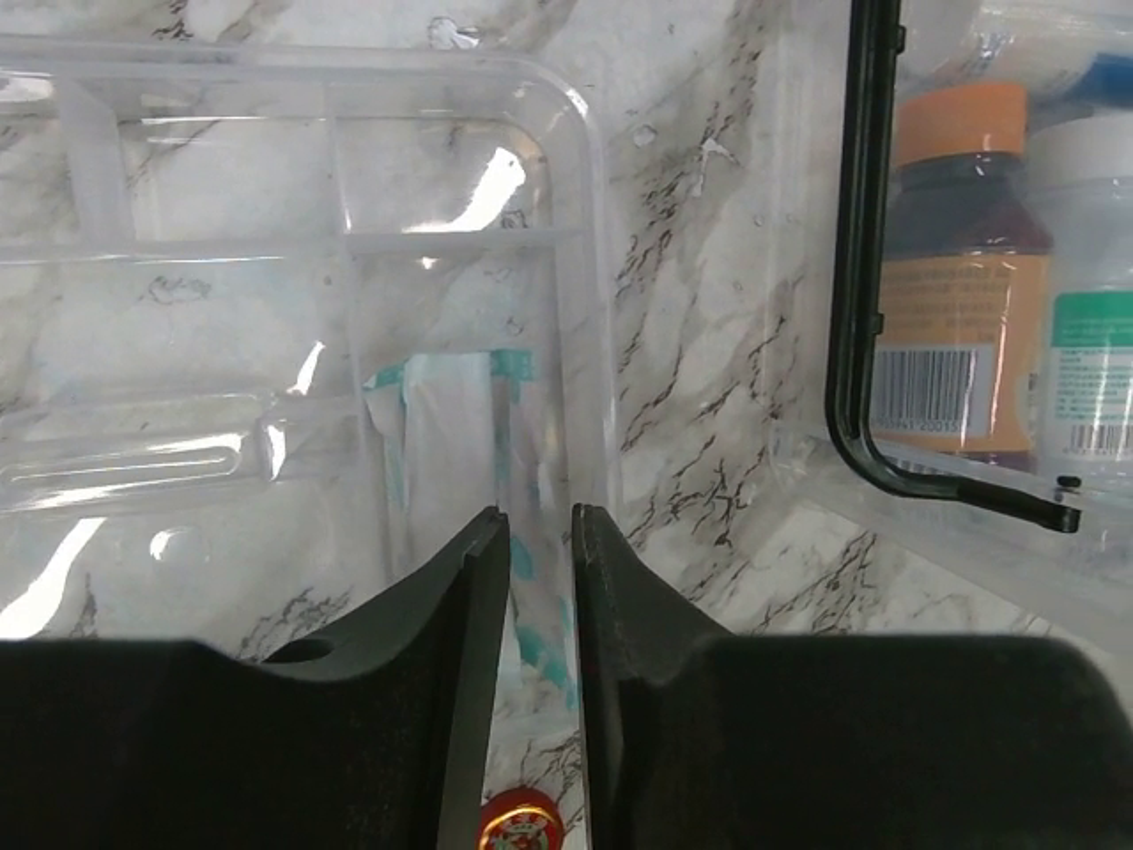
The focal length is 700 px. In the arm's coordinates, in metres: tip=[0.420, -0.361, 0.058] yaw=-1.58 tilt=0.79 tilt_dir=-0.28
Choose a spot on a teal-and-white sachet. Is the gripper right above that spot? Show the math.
Teal-and-white sachet: at (434, 461)
Where the gripper would land: (516, 497)
Error right in the image ≈ -0.020 m
Error up in the image ≈ 0.010 m
Image right, in the arm's axes = (cos(yaw), sin(yaw)) = (cos(-1.58), sin(-1.58)) = (-0.009, -1.000)
Image up, in the arm's axes = (-sin(yaw), cos(yaw)) = (1.000, -0.009)
Move = error right × image right + error up × image up = -0.020 × (-0.009, -1.000) + 0.010 × (1.000, -0.009) = (0.010, 0.020) m
Target = tip + move = (0.420, -0.361) + (0.010, 0.020) = (0.430, -0.341) m
Distance to move = √(0.010² + 0.020²) = 0.022 m
Lined up (within 0.02 m)? 0.022 ≥ 0.02, so no
